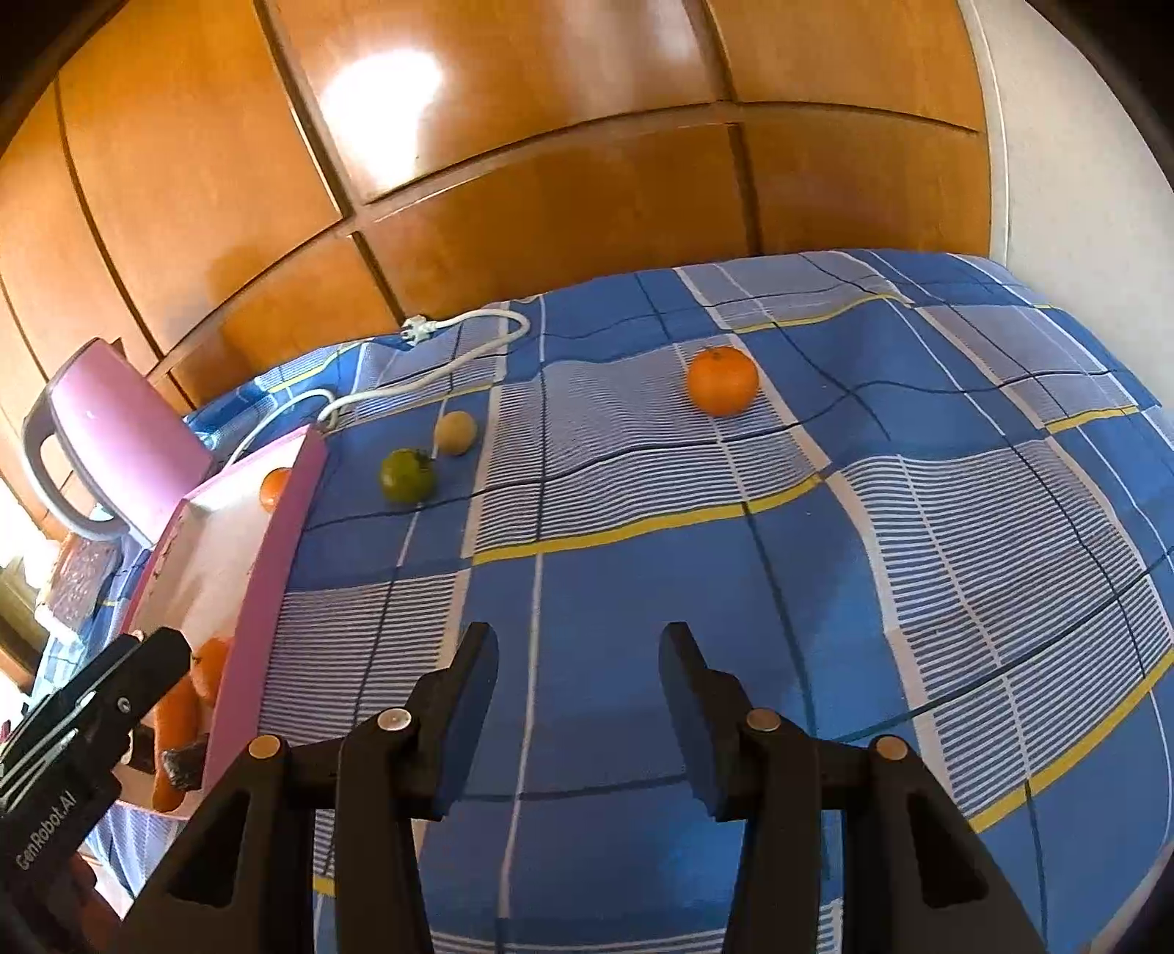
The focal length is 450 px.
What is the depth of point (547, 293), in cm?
40.5
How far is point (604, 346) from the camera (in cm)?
30.9
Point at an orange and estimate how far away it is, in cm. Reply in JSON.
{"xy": [723, 376], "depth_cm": 21.1}
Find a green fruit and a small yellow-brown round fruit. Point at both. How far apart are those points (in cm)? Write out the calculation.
Green fruit: pixel (405, 472), depth ≈ 23.9 cm
Small yellow-brown round fruit: pixel (454, 435), depth ≈ 26.7 cm
Difference across the image ≈ 3.2 cm
Depth difference = 26.7 − 23.9 = 2.8 cm
Total distance = √(difference across the image² + depth difference²) = √(3.2² + 2.8²) = 4.3 cm
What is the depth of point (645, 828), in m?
0.107
